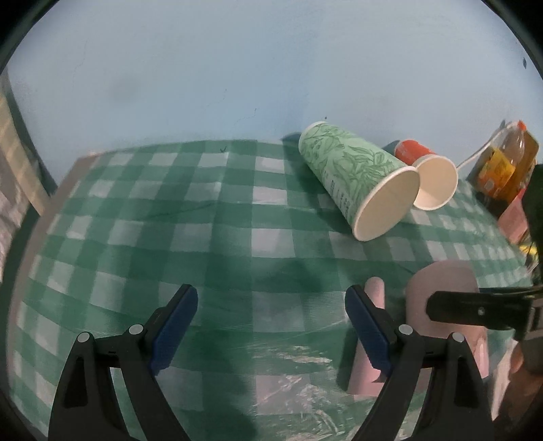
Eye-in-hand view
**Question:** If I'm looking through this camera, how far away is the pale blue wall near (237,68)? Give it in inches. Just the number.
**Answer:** 7.5

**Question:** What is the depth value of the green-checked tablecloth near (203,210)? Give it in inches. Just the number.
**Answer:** 7.3

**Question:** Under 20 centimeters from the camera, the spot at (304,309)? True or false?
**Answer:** True.

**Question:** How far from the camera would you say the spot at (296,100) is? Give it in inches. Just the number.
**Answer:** 9.3

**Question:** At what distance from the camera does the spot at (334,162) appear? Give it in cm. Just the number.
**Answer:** 17.5

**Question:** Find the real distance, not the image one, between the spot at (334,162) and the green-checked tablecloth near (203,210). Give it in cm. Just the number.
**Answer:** 12.7

